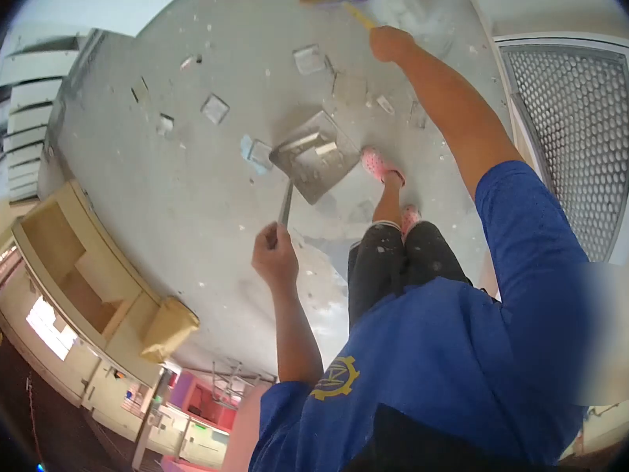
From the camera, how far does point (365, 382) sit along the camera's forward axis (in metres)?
0.250

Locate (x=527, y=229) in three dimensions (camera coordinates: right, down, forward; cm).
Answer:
(17.3, -0.3, 14.0)

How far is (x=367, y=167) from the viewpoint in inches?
42.26

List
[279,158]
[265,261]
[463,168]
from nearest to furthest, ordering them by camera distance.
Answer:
[463,168] → [265,261] → [279,158]

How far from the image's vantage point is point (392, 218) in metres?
0.925

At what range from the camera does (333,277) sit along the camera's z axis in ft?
5.283

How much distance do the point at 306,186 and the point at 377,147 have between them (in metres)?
0.393

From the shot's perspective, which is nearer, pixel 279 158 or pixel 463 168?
pixel 463 168

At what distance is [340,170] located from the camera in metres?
1.112

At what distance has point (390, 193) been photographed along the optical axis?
3.274ft

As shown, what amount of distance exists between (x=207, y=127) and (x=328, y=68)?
2.263 feet

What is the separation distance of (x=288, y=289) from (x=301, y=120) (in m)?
0.862

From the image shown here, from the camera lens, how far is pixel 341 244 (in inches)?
55.55

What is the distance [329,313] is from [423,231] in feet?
4.062

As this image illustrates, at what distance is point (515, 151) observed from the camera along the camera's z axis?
181mm

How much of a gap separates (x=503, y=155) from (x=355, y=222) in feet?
3.613

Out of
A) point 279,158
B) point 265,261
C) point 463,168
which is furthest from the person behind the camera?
point 279,158

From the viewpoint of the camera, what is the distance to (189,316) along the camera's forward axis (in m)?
2.257

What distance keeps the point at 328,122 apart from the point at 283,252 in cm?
82.0

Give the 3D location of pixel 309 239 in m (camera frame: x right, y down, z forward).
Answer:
(-0.031, 0.021, 1.394)

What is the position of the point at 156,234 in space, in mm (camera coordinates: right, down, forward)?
(-1235, 5, 1601)
